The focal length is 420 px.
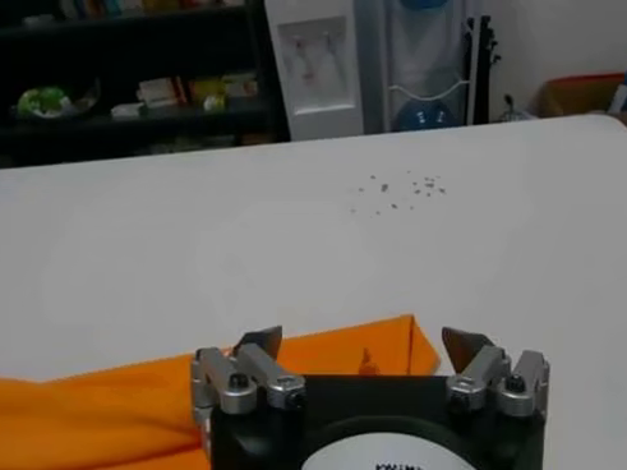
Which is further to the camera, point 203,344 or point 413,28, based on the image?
point 413,28

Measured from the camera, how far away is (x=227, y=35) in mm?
1827

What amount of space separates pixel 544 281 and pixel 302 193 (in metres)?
0.299

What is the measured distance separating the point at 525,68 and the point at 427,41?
0.473 metres

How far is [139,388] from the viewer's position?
33.6 cm

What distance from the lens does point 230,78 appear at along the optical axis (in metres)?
1.850

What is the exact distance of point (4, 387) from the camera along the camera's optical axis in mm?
351

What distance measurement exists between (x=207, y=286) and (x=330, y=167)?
9.65 inches

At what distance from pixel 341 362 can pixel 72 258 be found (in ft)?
1.170

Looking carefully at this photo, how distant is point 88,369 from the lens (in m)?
0.367

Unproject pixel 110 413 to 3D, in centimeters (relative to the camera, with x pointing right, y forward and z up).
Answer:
(-14.7, 31.3, -13.0)

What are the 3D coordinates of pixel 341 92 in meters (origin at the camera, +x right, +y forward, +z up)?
(0.110, 1.604, 0.547)

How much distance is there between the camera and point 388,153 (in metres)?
0.582

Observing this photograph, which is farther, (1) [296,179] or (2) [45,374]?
(1) [296,179]

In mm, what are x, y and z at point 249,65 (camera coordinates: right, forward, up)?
(-281, 1885, 753)

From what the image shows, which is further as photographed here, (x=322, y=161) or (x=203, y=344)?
(x=322, y=161)

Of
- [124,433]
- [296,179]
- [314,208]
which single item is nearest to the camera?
[124,433]

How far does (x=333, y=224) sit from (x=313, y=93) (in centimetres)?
125.9

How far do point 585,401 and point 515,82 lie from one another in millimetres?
1939

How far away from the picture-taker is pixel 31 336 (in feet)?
1.352

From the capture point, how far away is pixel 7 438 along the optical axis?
1.035 ft

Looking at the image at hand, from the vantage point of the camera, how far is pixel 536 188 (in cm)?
46.6

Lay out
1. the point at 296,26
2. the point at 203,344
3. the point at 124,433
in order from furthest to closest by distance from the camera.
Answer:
the point at 296,26, the point at 203,344, the point at 124,433
